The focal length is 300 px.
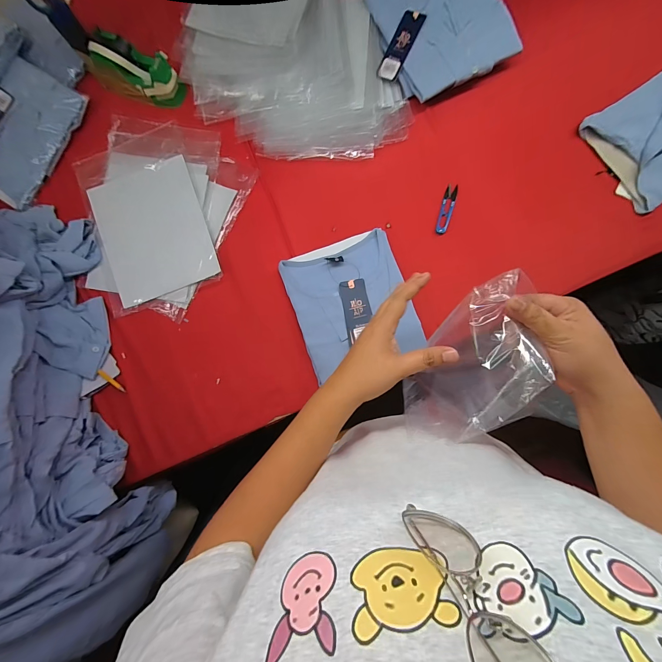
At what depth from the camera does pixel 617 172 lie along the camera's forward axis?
0.58 meters

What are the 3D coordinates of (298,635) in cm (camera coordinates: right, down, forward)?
(-1.8, 16.9, 16.9)

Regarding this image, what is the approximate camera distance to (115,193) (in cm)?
61.3

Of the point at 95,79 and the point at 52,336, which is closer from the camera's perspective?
the point at 52,336

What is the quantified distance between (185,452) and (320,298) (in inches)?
14.79

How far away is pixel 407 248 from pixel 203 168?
1.442 feet

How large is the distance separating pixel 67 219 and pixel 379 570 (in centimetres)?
78.0

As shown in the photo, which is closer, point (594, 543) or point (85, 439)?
point (594, 543)

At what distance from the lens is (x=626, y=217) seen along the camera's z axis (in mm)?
569

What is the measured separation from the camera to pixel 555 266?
582mm

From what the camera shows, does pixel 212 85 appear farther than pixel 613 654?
Yes

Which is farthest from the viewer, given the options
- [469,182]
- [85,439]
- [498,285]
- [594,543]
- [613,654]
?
[469,182]

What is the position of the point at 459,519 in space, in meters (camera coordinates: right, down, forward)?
(0.091, 0.134, 0.216)

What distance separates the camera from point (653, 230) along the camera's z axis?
56.1cm

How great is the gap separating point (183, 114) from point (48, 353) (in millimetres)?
529

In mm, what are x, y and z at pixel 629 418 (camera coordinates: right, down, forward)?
(289, 84, 294)

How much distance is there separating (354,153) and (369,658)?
667 millimetres

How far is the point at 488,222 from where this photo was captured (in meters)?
0.59

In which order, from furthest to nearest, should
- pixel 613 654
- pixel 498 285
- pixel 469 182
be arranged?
pixel 469 182, pixel 498 285, pixel 613 654

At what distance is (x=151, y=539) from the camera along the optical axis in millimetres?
572

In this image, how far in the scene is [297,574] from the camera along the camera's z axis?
0.646 feet

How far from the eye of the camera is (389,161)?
0.59 metres

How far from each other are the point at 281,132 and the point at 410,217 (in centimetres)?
30.0
